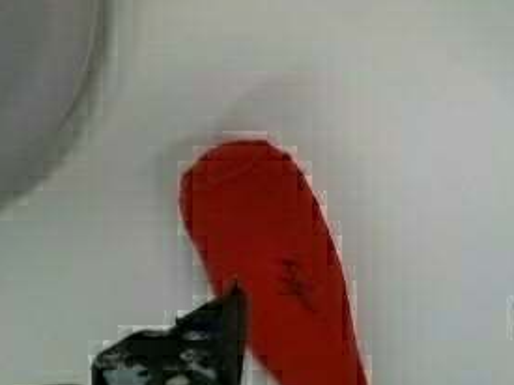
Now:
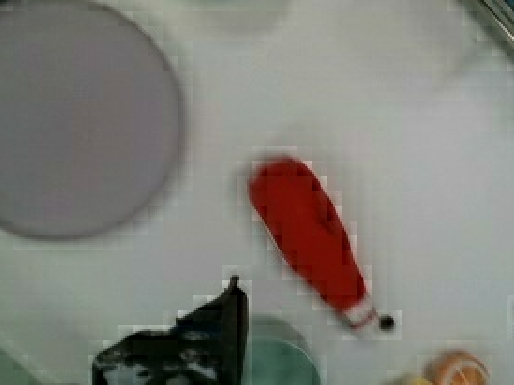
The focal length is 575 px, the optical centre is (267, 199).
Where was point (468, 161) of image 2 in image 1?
out of view
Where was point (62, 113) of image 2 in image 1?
out of view
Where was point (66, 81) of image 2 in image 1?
out of view
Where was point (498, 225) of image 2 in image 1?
out of view
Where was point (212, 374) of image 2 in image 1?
on the gripper
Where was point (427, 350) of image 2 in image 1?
out of view
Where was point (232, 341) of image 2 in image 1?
on the gripper
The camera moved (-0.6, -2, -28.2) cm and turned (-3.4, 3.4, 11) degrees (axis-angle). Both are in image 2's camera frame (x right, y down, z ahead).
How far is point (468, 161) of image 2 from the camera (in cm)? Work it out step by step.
Match in image 1: out of view, so can't triangulate
Depth by eye ≈ 57.4 cm
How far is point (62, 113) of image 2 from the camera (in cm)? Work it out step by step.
Match in image 1: out of view, so can't triangulate
Depth by eye ≈ 49.6 cm
